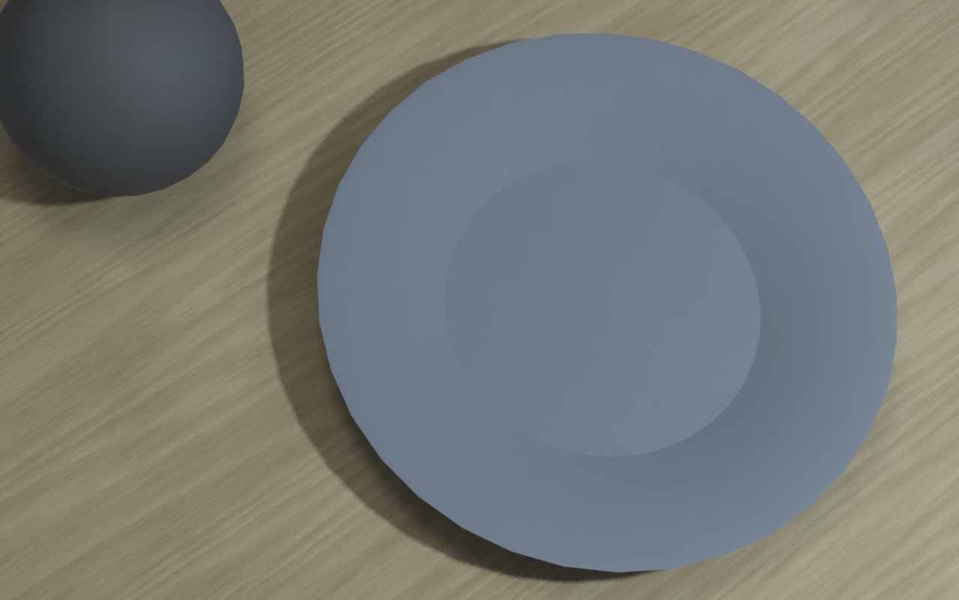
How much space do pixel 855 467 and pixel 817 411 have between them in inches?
0.85

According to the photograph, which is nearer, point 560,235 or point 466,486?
point 466,486

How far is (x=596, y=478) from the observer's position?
17.31 inches

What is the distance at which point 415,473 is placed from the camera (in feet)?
1.40

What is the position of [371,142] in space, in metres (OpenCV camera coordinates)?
(-0.030, -0.044, 0.463)

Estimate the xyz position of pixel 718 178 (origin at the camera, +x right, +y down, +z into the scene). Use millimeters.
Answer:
(68, -34, 477)

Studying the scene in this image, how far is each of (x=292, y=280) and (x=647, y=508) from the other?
0.12m

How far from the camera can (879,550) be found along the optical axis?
446 millimetres

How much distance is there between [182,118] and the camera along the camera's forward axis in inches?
16.77

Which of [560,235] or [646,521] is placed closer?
[646,521]

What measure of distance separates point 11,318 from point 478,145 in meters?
0.14

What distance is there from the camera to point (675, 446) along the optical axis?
17.66 inches

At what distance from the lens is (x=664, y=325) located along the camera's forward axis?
46.2 cm

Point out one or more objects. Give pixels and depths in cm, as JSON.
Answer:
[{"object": "plate", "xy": [607, 302], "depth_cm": 46.4}]

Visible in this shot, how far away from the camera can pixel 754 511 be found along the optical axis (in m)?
0.43

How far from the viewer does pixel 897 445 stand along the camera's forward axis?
458 mm

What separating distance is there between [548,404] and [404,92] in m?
0.10
